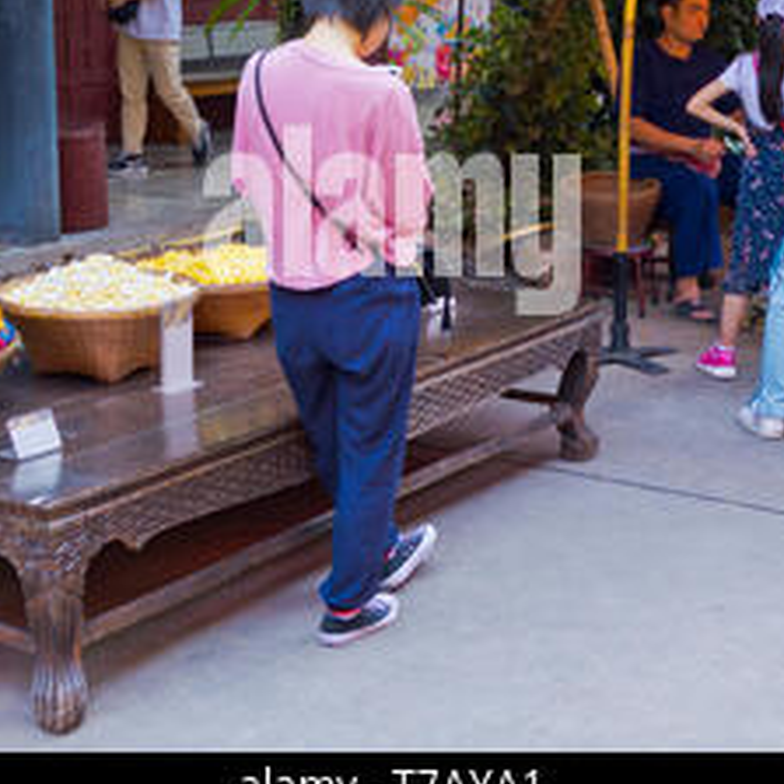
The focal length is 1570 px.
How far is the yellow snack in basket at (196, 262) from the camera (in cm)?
489.1
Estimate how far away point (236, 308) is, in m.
4.746
